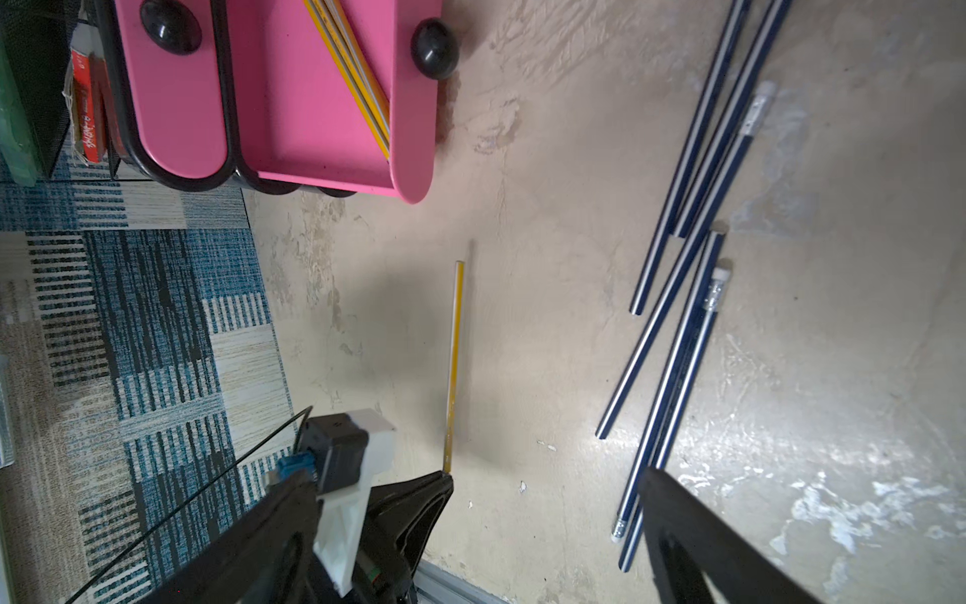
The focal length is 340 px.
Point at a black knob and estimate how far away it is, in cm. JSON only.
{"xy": [434, 47], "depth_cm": 20.9}
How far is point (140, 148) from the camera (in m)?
0.239
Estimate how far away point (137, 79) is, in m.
0.227
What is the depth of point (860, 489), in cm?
14.4
